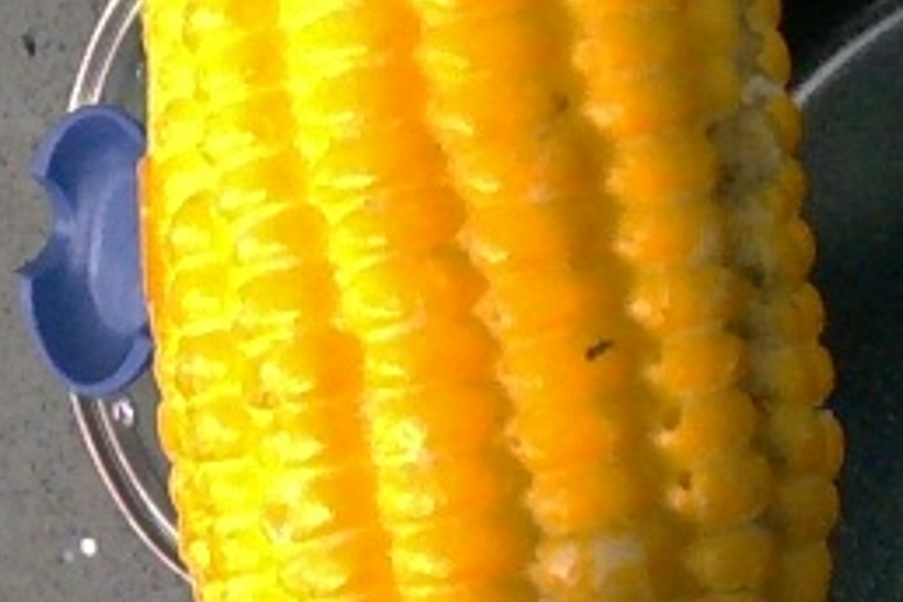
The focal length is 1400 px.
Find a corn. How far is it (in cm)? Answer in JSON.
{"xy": [498, 432], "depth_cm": 7.8}
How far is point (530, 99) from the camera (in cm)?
7.8
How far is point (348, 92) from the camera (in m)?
0.080
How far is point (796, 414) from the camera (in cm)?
8.5
